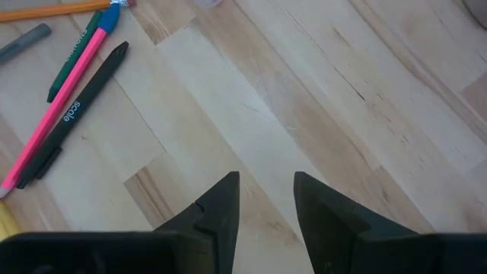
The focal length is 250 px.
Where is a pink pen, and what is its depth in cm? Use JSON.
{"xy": [107, 23], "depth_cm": 20.8}
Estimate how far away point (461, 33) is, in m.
0.209
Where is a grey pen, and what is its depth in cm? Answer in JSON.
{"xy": [33, 35], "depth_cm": 21.3}
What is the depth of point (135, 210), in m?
0.197
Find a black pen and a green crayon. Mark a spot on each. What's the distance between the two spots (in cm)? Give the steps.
Black pen: pixel (42, 159), depth ≈ 19.8 cm
Green crayon: pixel (92, 27), depth ≈ 20.9 cm
Offset in the image plane ≈ 11.7 cm
Depth offset = 20.9 − 19.8 = 1.1 cm
Total distance = √(offset in the image plane² + depth offset²) = √(11.7² + 1.1²) = 11.8 cm
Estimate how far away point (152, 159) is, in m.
0.201
